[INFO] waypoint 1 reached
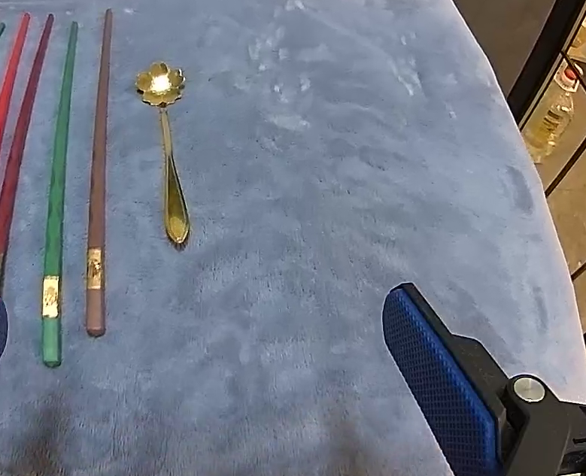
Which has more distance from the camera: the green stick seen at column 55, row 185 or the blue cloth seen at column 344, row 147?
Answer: The blue cloth.
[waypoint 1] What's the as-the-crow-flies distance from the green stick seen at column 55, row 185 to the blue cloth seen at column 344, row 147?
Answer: 0.159 m.
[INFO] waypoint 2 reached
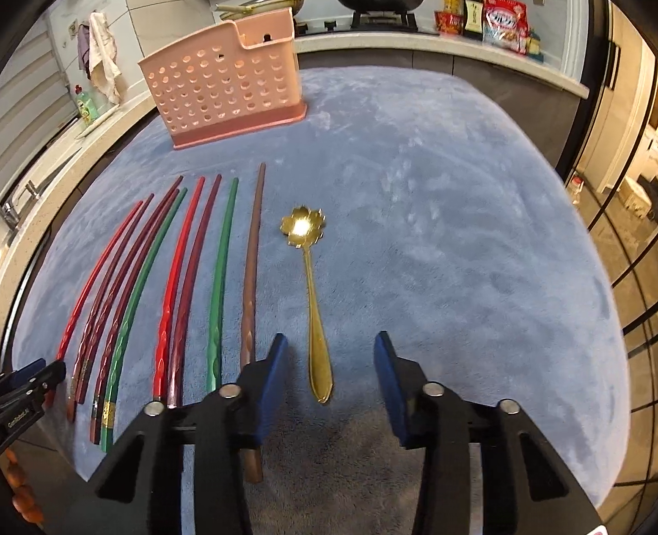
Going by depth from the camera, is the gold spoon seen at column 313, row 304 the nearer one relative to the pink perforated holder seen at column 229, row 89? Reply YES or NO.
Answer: YES.
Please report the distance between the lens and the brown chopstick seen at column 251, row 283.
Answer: 0.152 m.
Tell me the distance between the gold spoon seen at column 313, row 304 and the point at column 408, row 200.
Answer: 0.102 m.
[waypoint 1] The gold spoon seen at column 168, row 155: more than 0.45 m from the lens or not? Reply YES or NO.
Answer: NO.
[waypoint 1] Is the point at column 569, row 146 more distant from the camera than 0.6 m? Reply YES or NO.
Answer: YES.
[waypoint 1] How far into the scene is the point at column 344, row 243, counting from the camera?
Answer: 0.231 m.
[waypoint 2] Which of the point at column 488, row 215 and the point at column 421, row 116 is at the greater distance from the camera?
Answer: The point at column 421, row 116.
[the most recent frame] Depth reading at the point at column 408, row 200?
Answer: 0.179 m.
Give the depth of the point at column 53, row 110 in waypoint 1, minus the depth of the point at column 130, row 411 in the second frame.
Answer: 0.123 m.
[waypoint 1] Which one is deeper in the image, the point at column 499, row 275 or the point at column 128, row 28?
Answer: The point at column 128, row 28.
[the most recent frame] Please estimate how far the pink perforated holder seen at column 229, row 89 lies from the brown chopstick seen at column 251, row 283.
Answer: 0.233 m.
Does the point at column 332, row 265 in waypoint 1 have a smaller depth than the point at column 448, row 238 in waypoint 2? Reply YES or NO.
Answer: NO.
